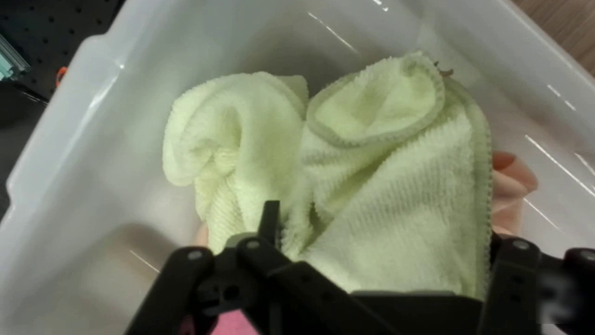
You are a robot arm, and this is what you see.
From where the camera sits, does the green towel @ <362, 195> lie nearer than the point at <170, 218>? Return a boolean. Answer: True
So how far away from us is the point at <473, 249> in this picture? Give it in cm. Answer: That's 13.0 cm.
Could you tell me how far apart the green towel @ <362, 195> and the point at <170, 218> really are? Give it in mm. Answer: I get 169 mm.
